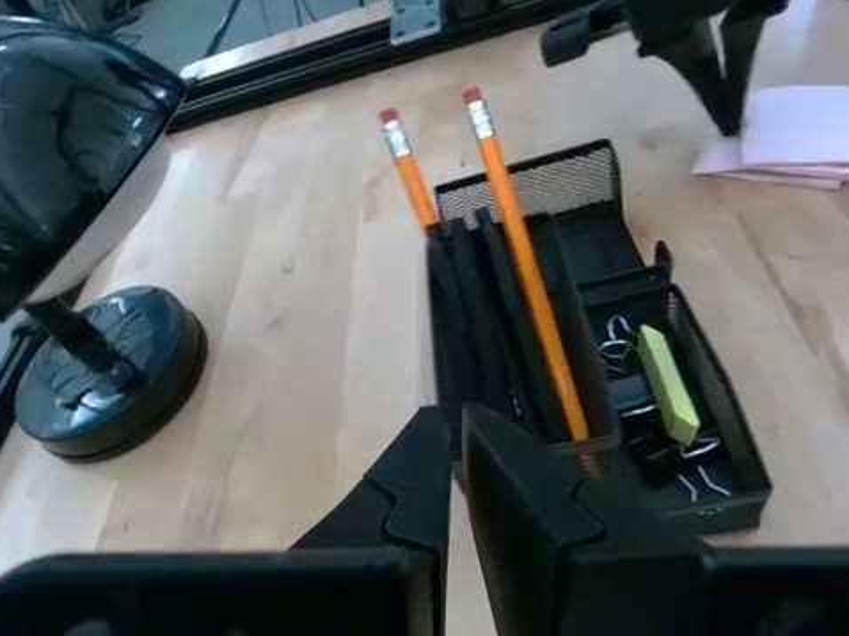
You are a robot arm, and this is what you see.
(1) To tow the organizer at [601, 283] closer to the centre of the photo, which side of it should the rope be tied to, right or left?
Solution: left
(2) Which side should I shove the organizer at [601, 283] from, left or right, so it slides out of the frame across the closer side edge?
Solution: left
